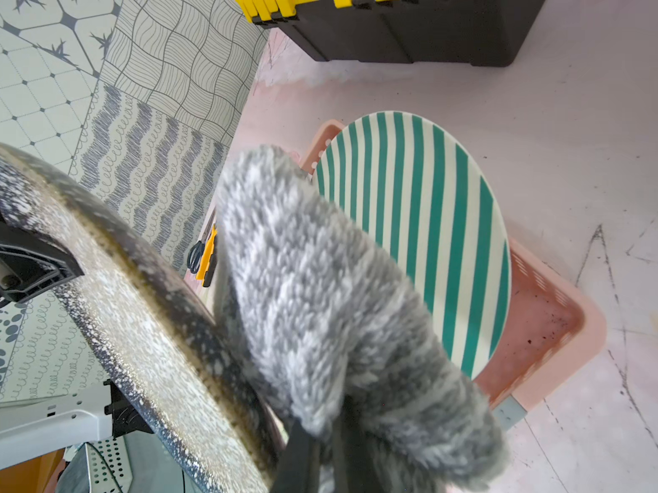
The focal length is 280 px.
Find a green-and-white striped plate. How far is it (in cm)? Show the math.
Location: (399, 175)
Edges: (354, 122), (505, 315)
Span in pixels = √((505 - 354)² + (315 - 122)²) = 245 px
True span ≈ 20.0 cm
Depth = focal length × true span / span in pixels = 280 × 20.0 / 245 = 22.9 cm
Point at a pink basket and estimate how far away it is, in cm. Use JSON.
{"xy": [534, 370], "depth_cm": 16.7}
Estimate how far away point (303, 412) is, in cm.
7.7
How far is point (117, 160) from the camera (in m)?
0.586
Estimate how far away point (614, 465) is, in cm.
18.9
